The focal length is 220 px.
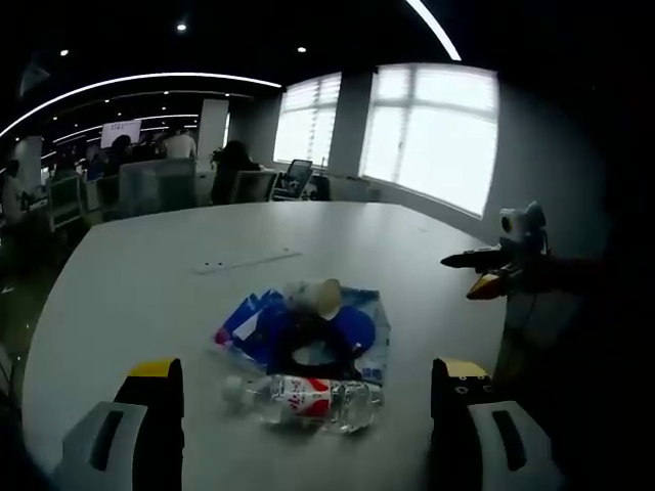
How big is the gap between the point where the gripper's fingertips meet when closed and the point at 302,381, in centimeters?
12.5

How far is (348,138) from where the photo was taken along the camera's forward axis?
2.616 metres

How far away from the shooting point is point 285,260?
54.5cm

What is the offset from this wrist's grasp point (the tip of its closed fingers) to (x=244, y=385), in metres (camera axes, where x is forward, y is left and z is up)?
(0.116, 0.098, -0.118)

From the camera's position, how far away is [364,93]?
2.182 metres

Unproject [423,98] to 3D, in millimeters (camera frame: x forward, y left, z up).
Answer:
(1683, -1139, 1758)

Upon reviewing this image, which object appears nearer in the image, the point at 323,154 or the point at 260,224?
the point at 260,224

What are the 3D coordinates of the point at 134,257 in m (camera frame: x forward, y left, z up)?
(0.465, 0.546, 0.004)

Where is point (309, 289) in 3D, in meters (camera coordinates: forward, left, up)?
(0.341, 0.016, -0.050)

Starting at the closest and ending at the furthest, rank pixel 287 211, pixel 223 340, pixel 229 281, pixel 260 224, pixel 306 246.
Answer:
pixel 223 340
pixel 229 281
pixel 306 246
pixel 260 224
pixel 287 211

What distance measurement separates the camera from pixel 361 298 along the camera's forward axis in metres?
0.419

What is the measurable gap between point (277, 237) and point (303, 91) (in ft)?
12.733

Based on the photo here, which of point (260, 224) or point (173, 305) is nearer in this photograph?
point (173, 305)

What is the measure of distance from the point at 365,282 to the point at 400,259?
19.9cm

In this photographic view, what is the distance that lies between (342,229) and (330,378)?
59.4 cm

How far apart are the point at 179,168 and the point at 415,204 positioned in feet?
7.104

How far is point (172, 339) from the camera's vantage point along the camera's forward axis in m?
0.279

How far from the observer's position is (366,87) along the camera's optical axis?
212.7cm

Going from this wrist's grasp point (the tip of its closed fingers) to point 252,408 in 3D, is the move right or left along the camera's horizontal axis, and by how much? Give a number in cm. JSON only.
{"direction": "left", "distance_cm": 8.1}

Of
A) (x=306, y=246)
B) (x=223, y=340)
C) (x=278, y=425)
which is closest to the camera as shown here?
(x=278, y=425)

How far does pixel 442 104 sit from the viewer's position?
153.9 cm

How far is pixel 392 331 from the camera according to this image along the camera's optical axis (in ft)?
1.176

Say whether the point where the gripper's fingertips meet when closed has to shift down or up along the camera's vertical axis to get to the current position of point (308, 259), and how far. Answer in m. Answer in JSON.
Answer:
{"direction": "up", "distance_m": 0.049}

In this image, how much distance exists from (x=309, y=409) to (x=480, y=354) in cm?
34.5

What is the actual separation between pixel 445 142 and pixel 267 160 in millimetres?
3601

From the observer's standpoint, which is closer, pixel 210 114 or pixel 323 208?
pixel 323 208

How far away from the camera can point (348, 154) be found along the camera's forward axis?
2688 millimetres
